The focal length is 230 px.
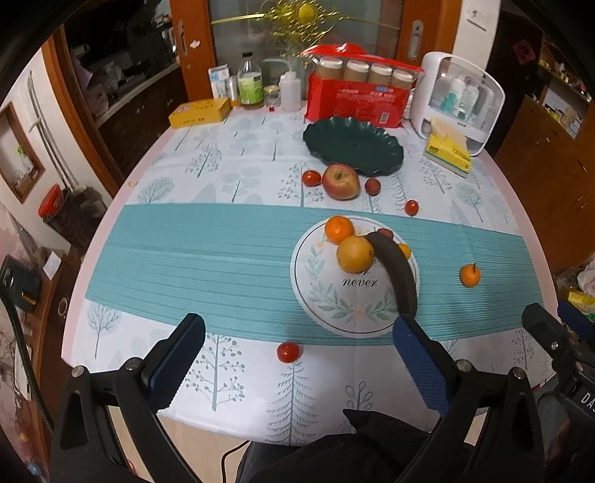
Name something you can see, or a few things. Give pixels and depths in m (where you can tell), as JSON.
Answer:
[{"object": "white clear-fronted organizer", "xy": [460, 97]}, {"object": "cherry tomato", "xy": [288, 351], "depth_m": 0.259}, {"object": "dark brown banana", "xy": [396, 271], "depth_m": 0.295}, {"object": "tangerine", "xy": [338, 229], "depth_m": 0.337}, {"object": "empty dark green dish", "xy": [353, 145], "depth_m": 0.504}, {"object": "yellow box", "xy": [199, 113], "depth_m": 0.553}]

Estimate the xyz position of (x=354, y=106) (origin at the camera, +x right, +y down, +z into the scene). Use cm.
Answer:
(15.6, -38.9, 50.8)

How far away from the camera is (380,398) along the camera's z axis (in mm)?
242

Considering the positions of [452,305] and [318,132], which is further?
[318,132]

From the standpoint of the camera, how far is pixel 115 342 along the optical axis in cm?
26.4

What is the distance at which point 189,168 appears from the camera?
467 millimetres

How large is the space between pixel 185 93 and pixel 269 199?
2133 mm

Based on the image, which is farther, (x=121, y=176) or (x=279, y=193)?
(x=121, y=176)

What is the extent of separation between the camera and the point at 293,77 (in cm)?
52.3

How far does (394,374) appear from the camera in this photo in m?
0.258

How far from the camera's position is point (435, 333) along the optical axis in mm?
285

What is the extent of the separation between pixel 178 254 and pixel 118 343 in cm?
18.9

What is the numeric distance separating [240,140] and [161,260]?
0.357 m

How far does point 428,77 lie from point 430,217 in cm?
42.0

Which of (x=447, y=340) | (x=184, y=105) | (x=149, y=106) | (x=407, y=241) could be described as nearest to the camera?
(x=447, y=340)

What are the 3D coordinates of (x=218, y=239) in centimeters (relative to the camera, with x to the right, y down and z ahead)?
(-12.9, -2.1, 36.6)

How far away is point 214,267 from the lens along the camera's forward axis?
0.340m

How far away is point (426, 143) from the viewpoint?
0.499m
